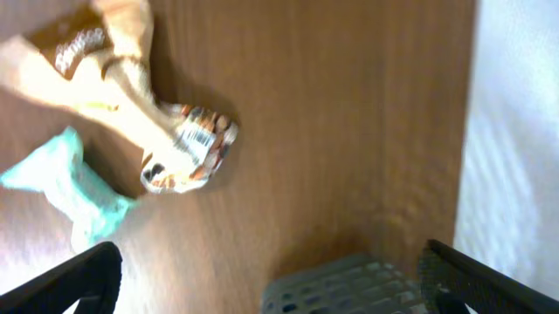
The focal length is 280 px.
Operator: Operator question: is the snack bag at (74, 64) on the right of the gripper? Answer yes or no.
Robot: No
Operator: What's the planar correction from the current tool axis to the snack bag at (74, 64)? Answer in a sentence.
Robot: Aligning the claw with the snack bag at (74, 64) in the end effector's frame takes 190mm to the left and 35mm up.
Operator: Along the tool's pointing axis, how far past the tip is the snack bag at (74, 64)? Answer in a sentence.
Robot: The remaining forward travel before the fingers are even with the snack bag at (74, 64) is 201mm.
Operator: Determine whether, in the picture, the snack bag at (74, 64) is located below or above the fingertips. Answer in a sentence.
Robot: In the picture, the snack bag at (74, 64) is above the fingertips.
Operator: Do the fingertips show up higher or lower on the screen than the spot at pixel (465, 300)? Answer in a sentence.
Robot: The fingertips are higher in the camera image.
